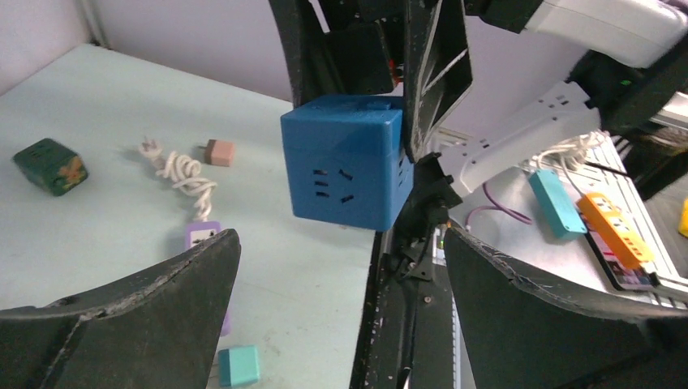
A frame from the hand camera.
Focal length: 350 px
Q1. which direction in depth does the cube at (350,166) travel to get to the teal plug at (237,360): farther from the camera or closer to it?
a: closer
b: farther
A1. b

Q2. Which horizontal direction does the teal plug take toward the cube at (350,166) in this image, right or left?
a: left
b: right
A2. b

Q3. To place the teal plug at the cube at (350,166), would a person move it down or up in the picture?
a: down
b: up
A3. b

